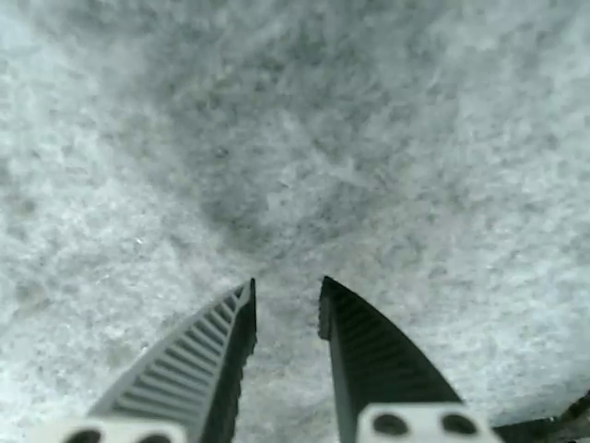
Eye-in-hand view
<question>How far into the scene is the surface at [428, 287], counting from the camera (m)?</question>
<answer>about 0.141 m</answer>
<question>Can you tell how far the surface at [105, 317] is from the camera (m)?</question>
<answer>about 0.144 m</answer>
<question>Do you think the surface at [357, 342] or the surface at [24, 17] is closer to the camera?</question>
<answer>the surface at [24, 17]</answer>
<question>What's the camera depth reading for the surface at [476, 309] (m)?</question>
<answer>about 0.151 m</answer>
